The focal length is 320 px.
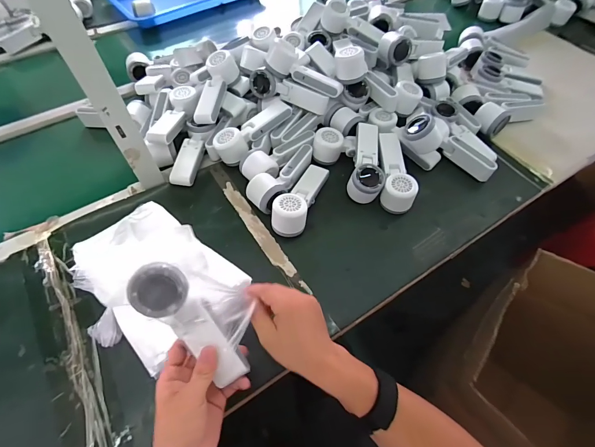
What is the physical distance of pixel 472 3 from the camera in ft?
3.50

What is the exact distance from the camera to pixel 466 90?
2.363ft

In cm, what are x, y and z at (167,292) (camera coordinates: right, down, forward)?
(-13.3, 7.0, 33.1)

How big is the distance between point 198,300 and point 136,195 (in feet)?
1.13

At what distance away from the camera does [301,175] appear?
0.62 m

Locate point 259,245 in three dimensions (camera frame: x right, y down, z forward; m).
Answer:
(-0.066, 0.037, 0.552)

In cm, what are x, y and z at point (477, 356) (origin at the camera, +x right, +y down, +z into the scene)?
(34.8, 25.7, 62.5)

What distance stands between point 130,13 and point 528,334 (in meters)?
1.52

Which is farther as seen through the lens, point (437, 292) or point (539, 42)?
point (437, 292)

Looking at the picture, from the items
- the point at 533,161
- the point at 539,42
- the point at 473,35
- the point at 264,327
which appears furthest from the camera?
the point at 539,42

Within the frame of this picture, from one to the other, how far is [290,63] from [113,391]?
63.0cm

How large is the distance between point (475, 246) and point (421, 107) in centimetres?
78.2

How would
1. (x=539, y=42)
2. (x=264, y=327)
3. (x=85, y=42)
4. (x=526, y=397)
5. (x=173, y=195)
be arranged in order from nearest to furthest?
(x=264, y=327), (x=85, y=42), (x=173, y=195), (x=539, y=42), (x=526, y=397)

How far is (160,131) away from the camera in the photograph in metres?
0.61

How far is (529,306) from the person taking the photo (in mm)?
905

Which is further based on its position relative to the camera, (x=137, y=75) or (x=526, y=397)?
(x=526, y=397)

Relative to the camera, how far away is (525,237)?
1.17 m

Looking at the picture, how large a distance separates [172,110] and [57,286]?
0.38m

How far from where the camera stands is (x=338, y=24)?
29.35 inches

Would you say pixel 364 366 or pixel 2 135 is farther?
pixel 2 135

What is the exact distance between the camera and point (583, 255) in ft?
3.22

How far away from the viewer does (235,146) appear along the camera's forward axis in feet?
2.01

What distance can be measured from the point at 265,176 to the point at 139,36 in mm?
790
